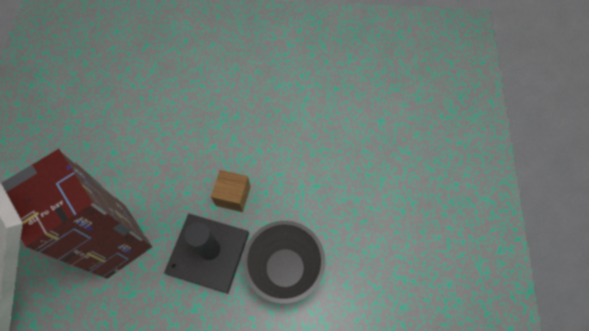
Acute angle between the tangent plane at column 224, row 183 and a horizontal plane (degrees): 0
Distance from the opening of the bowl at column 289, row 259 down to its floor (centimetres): 4.2
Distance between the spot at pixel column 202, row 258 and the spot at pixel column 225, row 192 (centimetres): 7.7
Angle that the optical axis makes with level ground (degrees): 67
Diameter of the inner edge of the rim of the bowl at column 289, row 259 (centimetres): 7.7
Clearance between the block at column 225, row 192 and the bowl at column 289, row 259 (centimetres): 4.1
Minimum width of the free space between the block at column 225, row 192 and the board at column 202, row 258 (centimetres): 2.0
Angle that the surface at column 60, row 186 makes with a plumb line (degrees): 90
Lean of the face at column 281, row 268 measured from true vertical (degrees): 90
